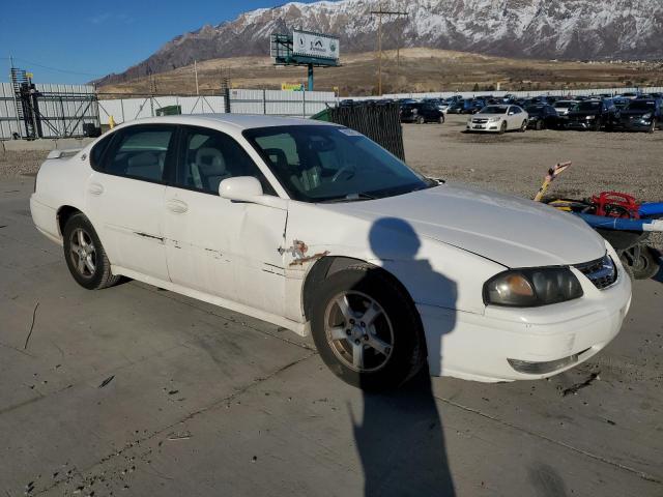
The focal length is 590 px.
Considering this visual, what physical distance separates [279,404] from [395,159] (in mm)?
2204

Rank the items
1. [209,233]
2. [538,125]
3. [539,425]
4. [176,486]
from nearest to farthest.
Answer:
[176,486]
[539,425]
[209,233]
[538,125]

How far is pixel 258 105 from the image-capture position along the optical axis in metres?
30.6

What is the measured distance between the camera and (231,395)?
3.39 m

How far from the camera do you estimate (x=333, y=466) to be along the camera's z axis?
109 inches

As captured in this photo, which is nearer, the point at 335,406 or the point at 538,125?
the point at 335,406

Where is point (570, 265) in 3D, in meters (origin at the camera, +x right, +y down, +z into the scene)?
(1.25, 0.09, 3.08)

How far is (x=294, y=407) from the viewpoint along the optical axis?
3270 mm

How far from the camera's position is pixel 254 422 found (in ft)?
10.2

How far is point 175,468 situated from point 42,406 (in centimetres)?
104

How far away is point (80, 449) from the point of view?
2875 millimetres

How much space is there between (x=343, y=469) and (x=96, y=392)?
5.18 feet

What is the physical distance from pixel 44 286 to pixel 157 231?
1766mm

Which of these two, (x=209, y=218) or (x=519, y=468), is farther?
(x=209, y=218)

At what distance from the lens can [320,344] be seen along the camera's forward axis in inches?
138

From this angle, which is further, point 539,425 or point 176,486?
point 539,425

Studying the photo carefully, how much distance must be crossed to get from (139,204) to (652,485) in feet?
11.8

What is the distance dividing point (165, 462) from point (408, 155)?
16.1 m

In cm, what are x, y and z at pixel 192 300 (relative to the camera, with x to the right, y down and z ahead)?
(-116, 43, 488)

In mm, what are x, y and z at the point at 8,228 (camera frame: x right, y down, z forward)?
(-4215, -264, 7684)

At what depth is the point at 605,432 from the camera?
3043 mm

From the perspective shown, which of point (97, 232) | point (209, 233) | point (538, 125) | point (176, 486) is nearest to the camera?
point (176, 486)

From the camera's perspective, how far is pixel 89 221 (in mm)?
4805
